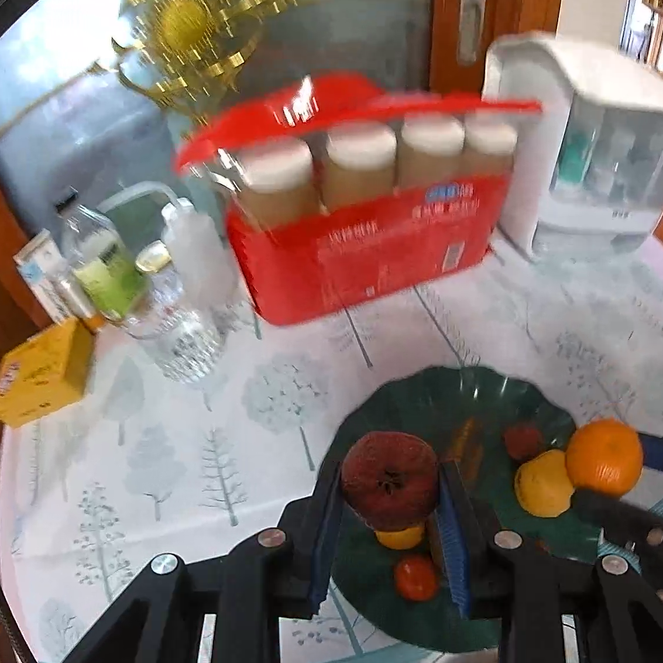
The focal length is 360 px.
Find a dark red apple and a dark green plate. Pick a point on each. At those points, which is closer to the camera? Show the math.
Dark red apple: at (387, 471), depth ≈ 10.5 cm
Dark green plate: at (436, 399), depth ≈ 31.6 cm
Compare the depths: 10.5 < 31.6
Answer: dark red apple
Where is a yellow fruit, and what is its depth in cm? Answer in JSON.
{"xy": [543, 484], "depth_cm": 24.4}
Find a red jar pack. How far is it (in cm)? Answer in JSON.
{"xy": [361, 191], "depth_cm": 25.9}
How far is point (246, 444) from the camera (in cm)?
30.9
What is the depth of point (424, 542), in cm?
25.1
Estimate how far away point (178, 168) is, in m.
0.191
